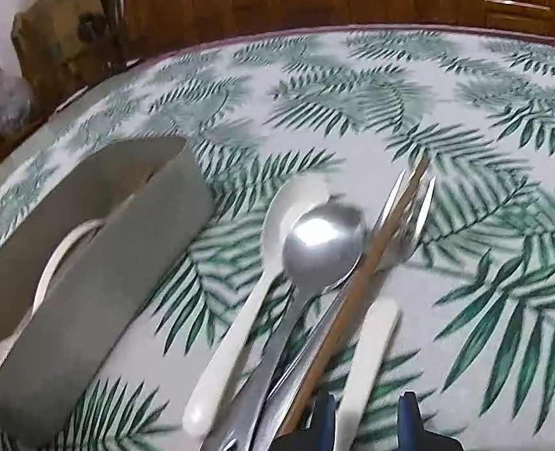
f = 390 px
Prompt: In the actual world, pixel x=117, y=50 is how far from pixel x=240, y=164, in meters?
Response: 1.927 m.

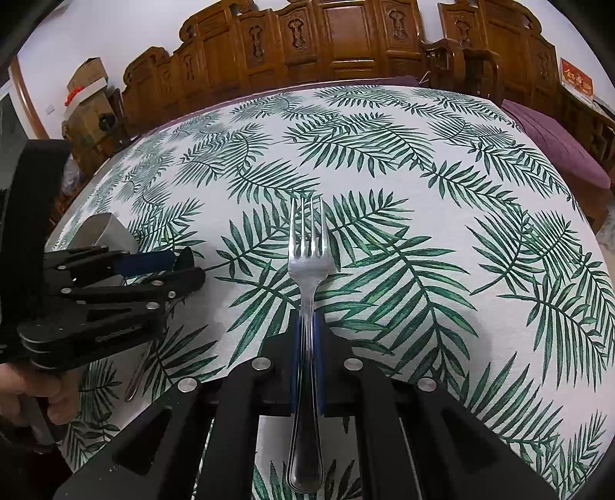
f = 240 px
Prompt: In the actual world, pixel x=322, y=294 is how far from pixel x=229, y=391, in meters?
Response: 0.098 m.

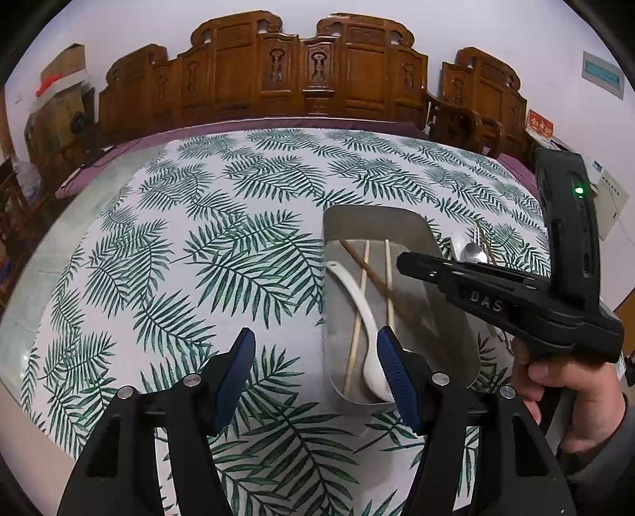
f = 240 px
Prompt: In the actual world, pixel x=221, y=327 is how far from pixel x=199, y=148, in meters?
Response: 0.527 m.

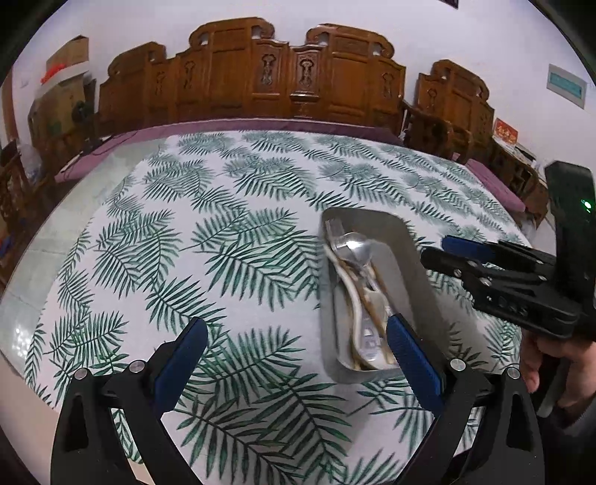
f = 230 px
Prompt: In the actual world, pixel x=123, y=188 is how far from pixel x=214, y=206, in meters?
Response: 0.275 m.

